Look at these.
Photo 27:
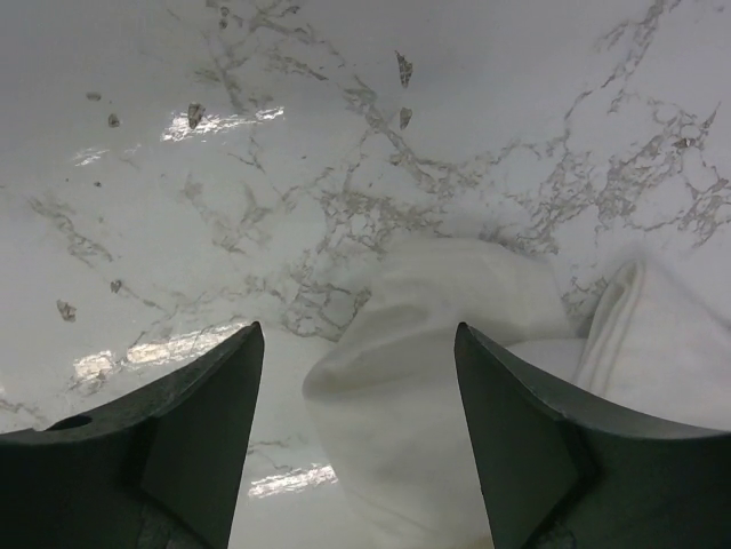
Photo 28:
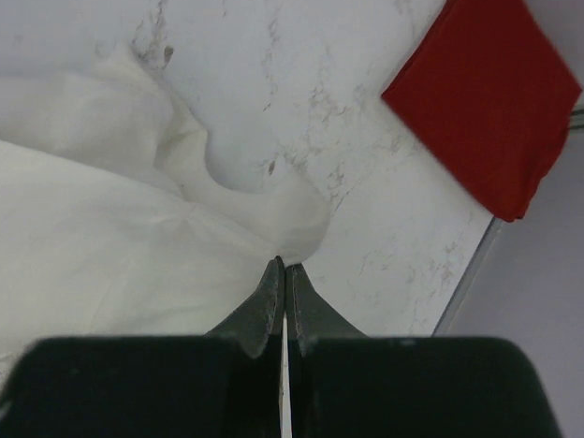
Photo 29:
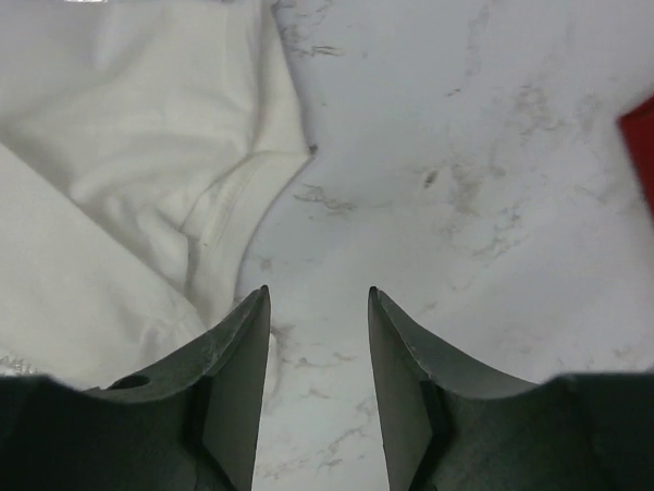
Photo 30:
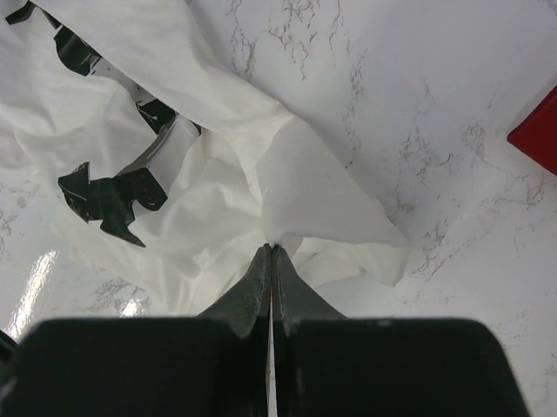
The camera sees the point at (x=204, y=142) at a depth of 12.4 inches.
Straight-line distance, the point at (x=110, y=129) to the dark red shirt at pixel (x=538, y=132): 14.3 inches.
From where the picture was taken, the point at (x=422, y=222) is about 11.5 inches away.
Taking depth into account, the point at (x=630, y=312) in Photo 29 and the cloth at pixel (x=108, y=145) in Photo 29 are 16.1 inches apart.
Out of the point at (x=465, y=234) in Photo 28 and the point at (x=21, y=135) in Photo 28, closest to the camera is the point at (x=21, y=135) in Photo 28.
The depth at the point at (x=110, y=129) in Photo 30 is 12.9 inches.
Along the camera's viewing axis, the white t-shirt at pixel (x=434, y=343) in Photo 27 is 7.9 inches out.
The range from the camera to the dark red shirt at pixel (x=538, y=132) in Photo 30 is 9.8 inches.
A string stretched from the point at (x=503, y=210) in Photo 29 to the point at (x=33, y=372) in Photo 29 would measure 12.8 inches.
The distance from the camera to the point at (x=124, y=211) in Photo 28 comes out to 8.6 inches.
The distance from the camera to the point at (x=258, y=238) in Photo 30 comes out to 12.2 inches.
